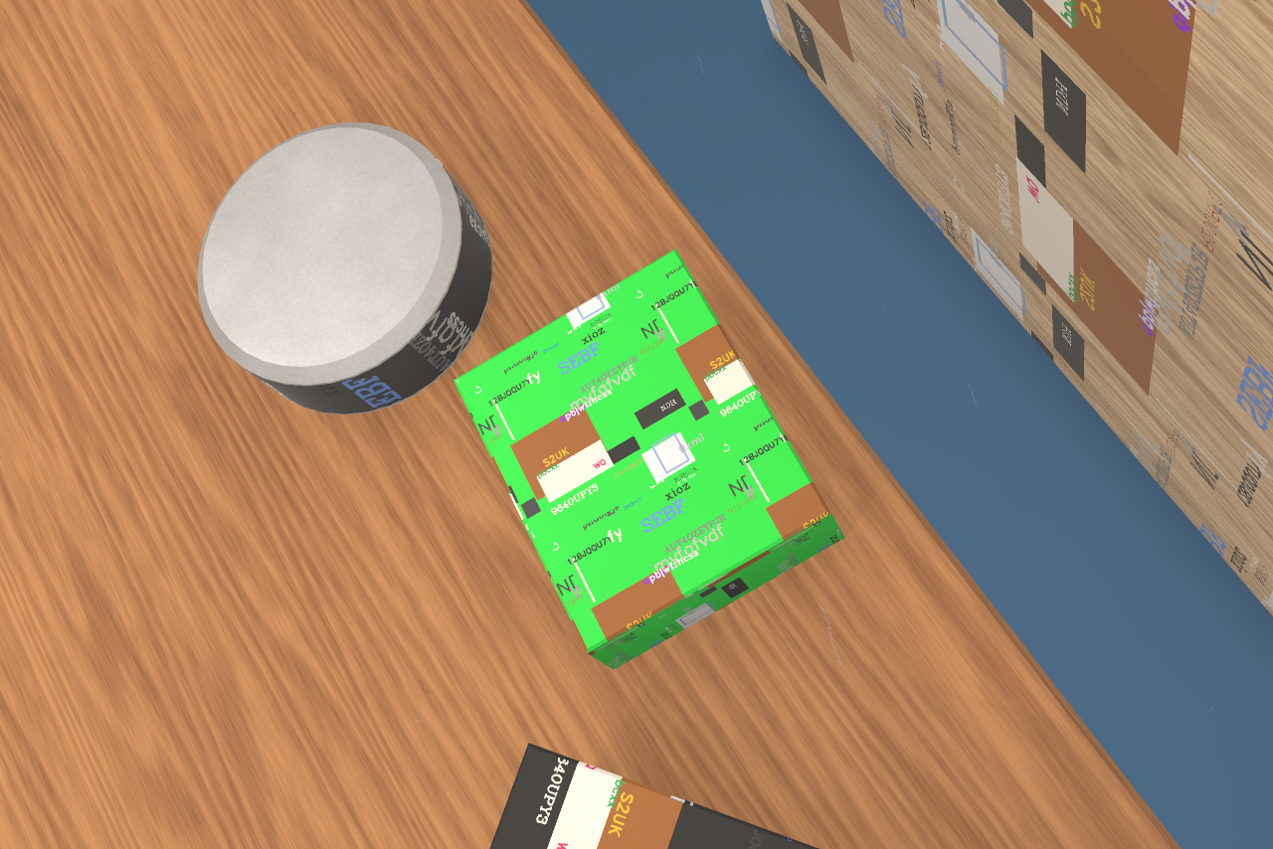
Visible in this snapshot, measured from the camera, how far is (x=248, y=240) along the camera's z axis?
0.46m

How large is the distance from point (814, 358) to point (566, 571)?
0.80m

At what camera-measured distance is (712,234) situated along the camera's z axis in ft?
4.09

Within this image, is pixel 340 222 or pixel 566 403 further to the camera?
pixel 340 222

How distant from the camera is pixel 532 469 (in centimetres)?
42.3

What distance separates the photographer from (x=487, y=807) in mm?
424

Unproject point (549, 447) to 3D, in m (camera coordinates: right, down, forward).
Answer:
(-0.024, 0.006, 0.424)

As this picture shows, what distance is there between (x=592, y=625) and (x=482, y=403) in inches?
2.86

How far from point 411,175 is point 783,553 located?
6.18 inches

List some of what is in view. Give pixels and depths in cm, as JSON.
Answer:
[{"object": "can", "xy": [345, 268], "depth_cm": 45.0}]

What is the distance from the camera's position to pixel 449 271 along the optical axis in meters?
0.44

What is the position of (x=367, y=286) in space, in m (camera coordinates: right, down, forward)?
(-0.078, -0.040, 0.446)

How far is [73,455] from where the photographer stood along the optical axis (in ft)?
1.63

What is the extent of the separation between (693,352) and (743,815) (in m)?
0.12

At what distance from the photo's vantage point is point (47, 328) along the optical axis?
51.6 cm

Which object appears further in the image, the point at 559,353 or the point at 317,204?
the point at 317,204

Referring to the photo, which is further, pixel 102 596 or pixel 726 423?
pixel 102 596

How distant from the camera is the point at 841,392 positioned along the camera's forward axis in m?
1.18
